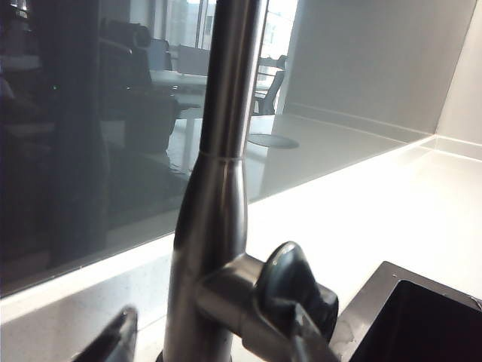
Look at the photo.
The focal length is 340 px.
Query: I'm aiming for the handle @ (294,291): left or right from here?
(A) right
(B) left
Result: A
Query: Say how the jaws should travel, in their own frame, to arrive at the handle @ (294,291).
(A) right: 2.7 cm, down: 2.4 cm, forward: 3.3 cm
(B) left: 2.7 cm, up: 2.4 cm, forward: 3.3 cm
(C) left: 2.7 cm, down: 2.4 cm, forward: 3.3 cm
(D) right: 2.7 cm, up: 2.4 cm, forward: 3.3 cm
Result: A
